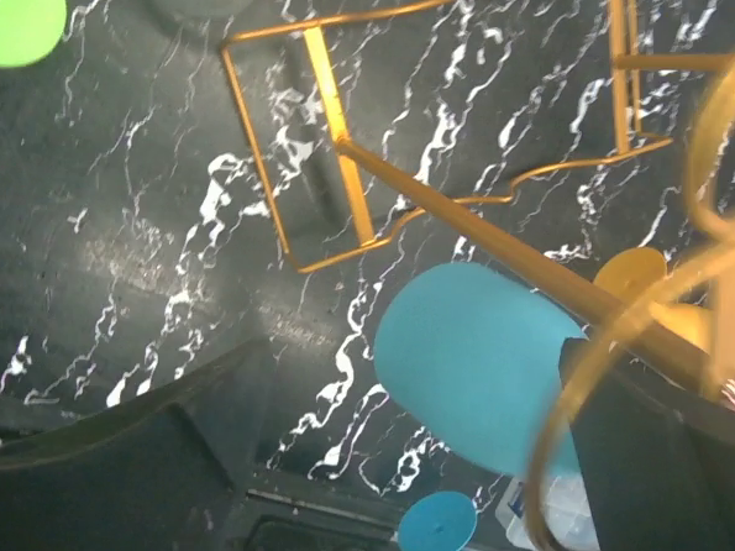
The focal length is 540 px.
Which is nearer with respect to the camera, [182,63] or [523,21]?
[182,63]

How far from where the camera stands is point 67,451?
78 millimetres

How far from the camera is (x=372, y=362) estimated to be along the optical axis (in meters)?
0.456

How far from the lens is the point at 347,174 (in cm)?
37.1

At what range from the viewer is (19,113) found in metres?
0.345

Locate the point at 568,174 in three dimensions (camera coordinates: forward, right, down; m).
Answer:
(0.468, 0.182, -0.091)

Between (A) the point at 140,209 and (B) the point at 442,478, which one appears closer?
(A) the point at 140,209

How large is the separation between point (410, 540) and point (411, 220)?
0.933 ft

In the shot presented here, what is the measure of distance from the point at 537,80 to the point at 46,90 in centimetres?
35.3

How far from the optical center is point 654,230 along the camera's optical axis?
513mm

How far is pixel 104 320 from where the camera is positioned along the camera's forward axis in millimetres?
389

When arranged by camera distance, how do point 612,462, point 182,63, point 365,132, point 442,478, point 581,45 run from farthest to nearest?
1. point 442,478
2. point 581,45
3. point 365,132
4. point 182,63
5. point 612,462

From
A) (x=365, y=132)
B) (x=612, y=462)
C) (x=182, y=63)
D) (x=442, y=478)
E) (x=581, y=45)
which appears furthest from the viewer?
(x=442, y=478)

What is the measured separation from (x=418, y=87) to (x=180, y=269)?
8.73 inches

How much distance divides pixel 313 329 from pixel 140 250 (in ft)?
0.451

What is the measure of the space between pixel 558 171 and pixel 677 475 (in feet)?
1.391

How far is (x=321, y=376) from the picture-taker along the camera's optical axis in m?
0.447

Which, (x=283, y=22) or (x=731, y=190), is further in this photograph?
(x=731, y=190)

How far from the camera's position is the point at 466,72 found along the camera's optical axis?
16.45 inches

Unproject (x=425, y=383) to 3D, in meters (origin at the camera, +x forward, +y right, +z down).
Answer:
(0.232, 0.026, 0.047)

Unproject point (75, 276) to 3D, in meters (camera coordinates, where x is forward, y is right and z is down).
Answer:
(0.377, -0.193, 0.001)

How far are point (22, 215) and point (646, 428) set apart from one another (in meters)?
0.384

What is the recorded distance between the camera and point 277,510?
47.1cm
